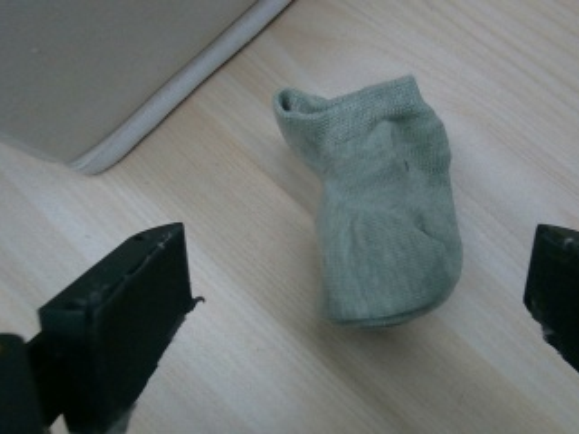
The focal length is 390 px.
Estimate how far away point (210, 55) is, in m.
0.174
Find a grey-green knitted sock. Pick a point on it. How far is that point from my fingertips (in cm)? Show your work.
Where the fingertips would meet: at (354, 239), depth ≈ 11.2 cm
Grey-green knitted sock: at (364, 136), depth ≈ 13.0 cm
Ahead = object depth − fingertip depth = 13.0 − 11.2 = 1.8 cm
Right of the fingertips ≈ 0.5 cm
Down from the fingertips ≈ -3.3 cm
Total distance = √(ahead² + right² + down²) = √(1.8² + 0.5² + (-3.3)²) = 3.8 cm
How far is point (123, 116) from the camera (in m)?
0.163
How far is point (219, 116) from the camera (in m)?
0.178
